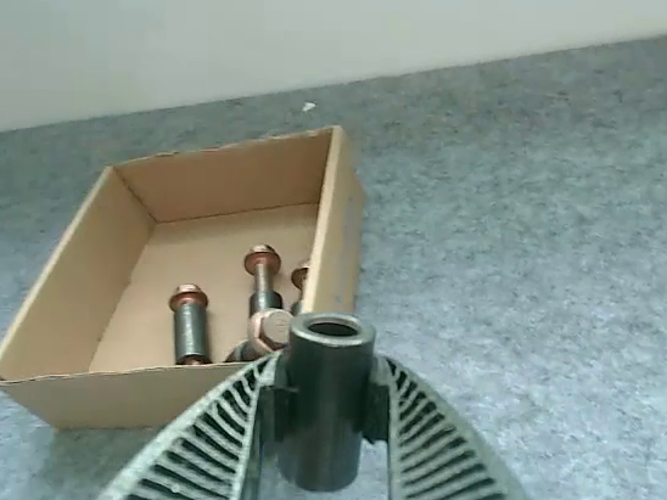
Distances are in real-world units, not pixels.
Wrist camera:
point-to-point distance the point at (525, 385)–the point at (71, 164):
42.3 cm
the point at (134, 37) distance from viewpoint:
46.0 cm
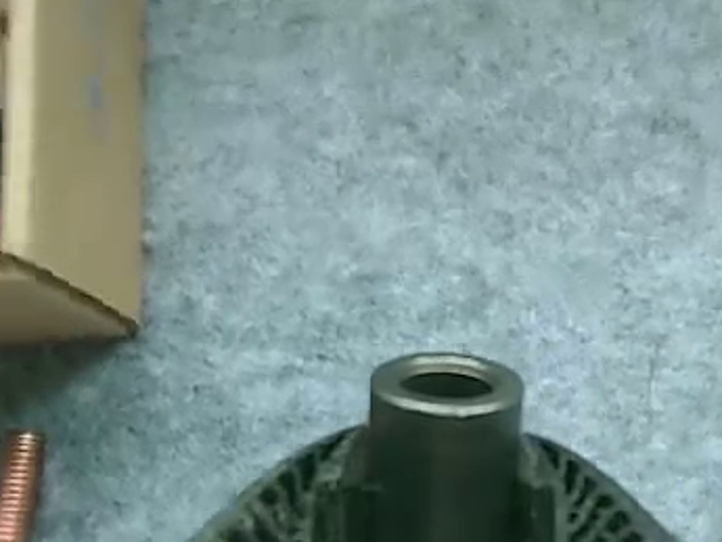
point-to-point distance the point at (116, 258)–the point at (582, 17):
12.6 cm
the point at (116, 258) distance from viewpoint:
22.1 cm
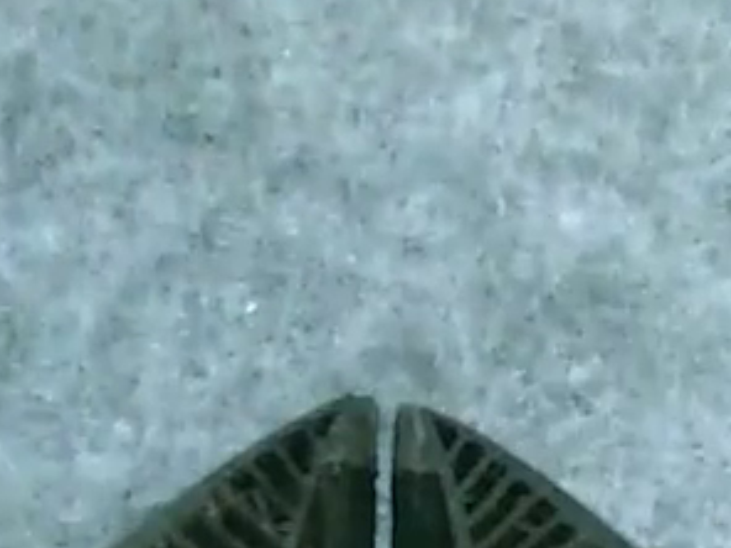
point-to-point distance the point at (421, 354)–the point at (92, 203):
4.7 cm
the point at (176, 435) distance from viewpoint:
14.3 cm
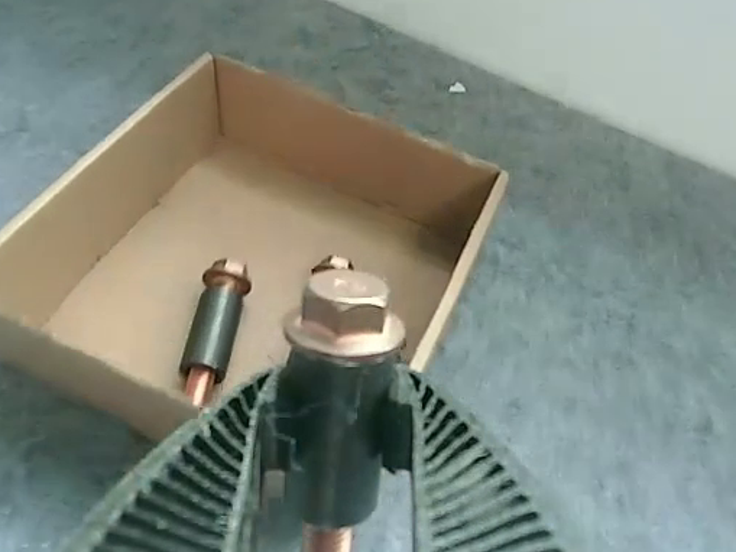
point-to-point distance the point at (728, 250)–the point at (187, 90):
28.8 cm
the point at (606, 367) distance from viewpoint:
29.0 cm
